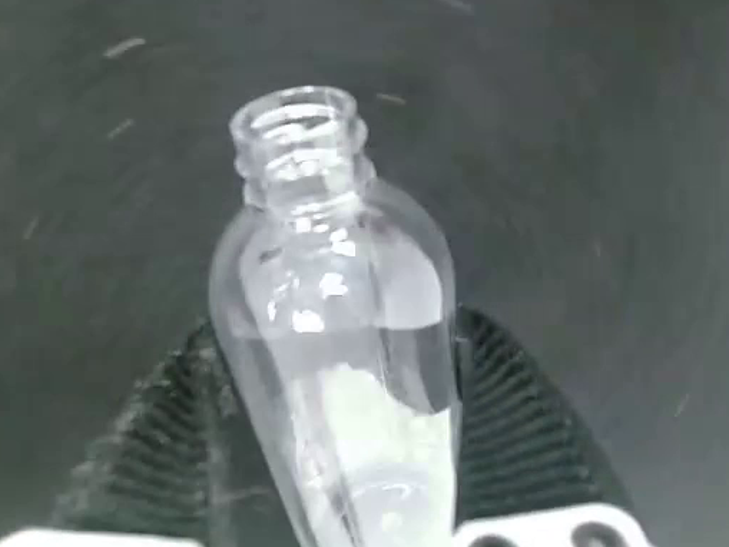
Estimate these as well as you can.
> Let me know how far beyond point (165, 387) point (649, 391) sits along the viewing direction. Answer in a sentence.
That's about 3.1 in.
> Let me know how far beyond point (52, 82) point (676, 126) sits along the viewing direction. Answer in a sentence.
That's about 1.6 in.
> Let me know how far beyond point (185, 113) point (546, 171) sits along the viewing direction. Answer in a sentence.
That's about 1.1 in.
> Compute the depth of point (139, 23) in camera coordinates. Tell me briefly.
Somewhere near 4.3 in.
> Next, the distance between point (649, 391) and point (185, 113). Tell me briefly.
Just about 5.8 in.
